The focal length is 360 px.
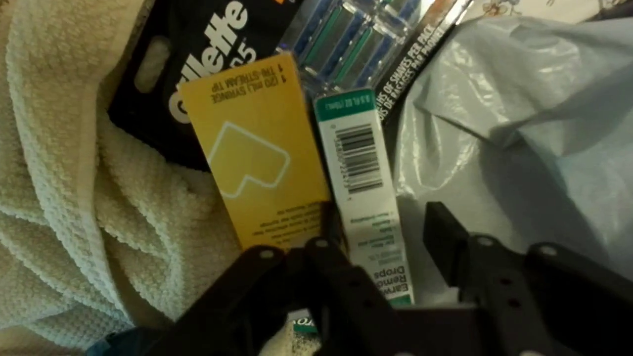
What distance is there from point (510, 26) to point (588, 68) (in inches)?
1.50

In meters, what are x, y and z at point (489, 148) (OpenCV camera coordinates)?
(0.085, -0.016, 0.180)

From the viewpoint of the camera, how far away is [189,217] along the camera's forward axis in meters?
0.169

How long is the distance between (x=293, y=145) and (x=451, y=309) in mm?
89

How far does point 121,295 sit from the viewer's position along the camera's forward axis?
187 millimetres

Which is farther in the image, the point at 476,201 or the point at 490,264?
the point at 476,201

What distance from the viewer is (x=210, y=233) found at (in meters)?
0.175

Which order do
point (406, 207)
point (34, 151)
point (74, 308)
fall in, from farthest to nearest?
point (74, 308) > point (406, 207) > point (34, 151)

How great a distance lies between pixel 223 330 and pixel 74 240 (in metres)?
0.120

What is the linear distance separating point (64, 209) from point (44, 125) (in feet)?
0.121

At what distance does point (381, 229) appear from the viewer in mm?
163

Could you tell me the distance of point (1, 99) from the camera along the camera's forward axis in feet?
0.519

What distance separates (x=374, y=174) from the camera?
156 mm

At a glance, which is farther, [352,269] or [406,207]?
[406,207]

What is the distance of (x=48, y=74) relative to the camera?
0.145m

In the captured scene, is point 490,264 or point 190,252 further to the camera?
point 190,252

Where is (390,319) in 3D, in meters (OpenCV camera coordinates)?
(0.016, 0.031, 0.081)

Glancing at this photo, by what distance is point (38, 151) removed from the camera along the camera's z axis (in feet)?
0.485

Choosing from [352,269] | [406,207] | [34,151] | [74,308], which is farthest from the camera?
[74,308]

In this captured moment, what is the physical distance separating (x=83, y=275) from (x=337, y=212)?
139 mm

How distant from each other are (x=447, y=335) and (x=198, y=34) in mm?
174

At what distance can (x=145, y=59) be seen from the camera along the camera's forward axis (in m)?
0.191

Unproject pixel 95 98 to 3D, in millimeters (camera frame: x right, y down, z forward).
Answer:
(-101, -37, 164)
